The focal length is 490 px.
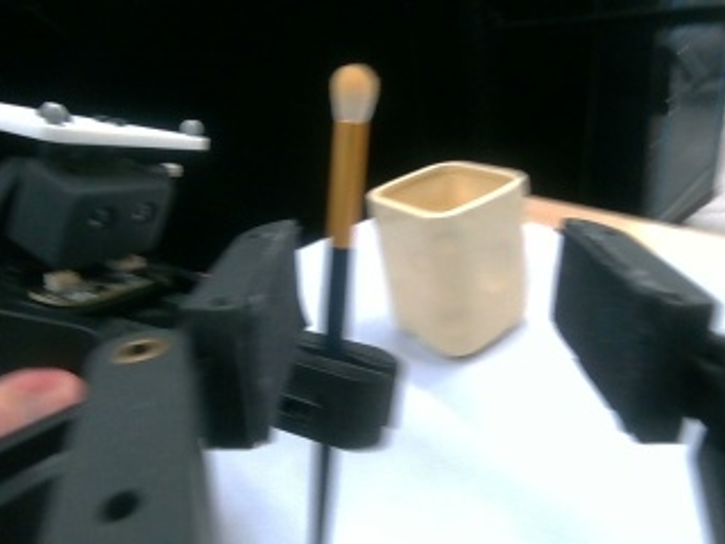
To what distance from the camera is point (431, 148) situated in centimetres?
118.3

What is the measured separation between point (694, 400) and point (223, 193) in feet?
2.606

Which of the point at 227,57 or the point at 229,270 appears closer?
the point at 229,270

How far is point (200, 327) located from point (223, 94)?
789mm

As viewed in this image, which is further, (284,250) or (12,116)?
(12,116)

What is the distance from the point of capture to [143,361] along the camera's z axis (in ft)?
0.237

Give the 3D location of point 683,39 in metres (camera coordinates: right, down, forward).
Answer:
(0.912, -0.661, 1.333)

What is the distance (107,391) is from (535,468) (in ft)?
0.776

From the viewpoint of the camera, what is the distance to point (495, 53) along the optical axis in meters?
1.248

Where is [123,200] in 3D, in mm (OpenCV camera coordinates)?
(-86, -26, 183)

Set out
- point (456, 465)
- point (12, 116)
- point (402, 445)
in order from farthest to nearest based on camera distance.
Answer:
point (402, 445)
point (456, 465)
point (12, 116)

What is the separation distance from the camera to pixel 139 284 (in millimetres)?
183

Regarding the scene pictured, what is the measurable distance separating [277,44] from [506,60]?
686mm

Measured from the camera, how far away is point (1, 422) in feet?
0.411

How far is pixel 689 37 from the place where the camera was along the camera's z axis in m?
1.359

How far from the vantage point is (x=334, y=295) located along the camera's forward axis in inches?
5.76

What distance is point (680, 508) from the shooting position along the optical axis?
0.703ft

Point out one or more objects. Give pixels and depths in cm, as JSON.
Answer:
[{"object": "brush", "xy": [347, 171], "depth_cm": 14.2}]
